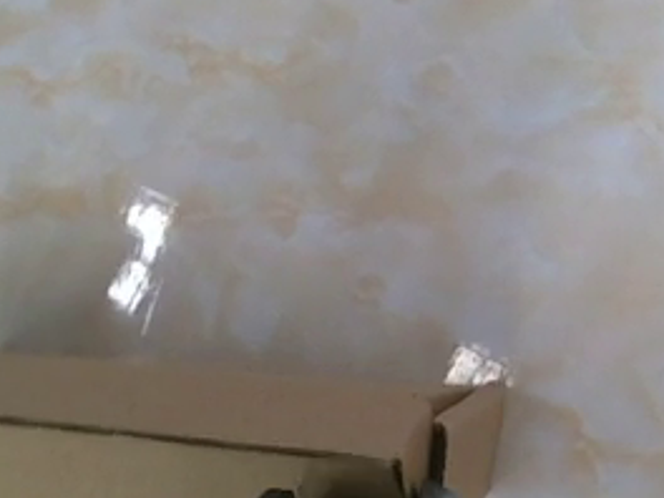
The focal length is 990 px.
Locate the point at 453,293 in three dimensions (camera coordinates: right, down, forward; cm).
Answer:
(2.9, 1.1, 23.5)

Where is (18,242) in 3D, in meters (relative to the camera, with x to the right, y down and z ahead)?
(-0.082, -0.001, 0.267)

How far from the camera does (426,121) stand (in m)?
0.24

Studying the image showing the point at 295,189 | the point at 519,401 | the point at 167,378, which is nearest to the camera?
the point at 167,378

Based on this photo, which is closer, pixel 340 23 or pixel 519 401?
pixel 519 401

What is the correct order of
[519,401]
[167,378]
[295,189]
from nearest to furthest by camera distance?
[167,378] < [519,401] < [295,189]

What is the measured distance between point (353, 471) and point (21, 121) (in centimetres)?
16.9

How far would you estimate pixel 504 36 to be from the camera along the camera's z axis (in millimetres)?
240

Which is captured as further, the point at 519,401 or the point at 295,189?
the point at 295,189

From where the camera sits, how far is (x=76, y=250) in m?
0.26

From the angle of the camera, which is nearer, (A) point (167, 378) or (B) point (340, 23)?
(A) point (167, 378)

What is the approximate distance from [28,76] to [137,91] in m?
0.03

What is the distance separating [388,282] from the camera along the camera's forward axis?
0.24 m

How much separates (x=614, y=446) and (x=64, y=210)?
0.499ft

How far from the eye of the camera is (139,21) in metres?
0.27

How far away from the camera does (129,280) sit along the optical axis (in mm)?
257

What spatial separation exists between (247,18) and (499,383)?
111 mm

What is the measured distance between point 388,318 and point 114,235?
7.6 centimetres

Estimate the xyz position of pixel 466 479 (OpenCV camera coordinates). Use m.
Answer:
(0.025, 0.043, 0.180)

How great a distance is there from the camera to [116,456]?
155 mm

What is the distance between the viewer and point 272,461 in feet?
0.48

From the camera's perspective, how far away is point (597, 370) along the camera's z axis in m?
0.22

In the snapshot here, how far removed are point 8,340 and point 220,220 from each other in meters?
0.07
